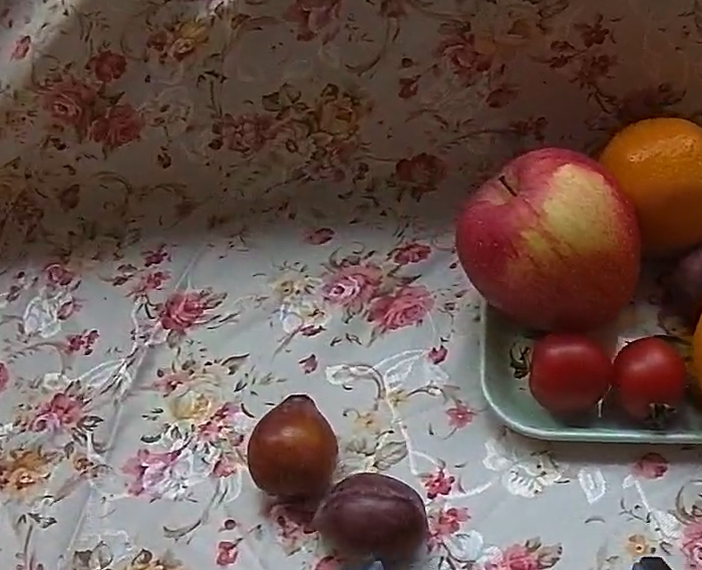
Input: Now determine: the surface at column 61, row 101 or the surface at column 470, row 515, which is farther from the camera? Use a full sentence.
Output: Of the pair the surface at column 61, row 101 and the surface at column 470, row 515, the one farther out is the surface at column 61, row 101.
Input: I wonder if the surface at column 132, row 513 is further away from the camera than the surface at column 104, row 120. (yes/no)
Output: No.
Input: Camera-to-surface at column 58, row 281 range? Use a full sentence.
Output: Along the camera's viewing axis, the surface at column 58, row 281 is 38.7 centimeters out.
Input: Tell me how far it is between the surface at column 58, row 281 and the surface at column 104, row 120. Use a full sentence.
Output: The surface at column 104, row 120 lies at a distance from the surface at column 58, row 281 of about 8.9 centimeters.
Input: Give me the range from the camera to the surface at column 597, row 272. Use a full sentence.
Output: Along the camera's viewing axis, the surface at column 597, row 272 is 27.6 centimeters out.
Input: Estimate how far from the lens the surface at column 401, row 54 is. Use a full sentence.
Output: Seen from the camera, the surface at column 401, row 54 lies at a depth of 33.0 centimeters.
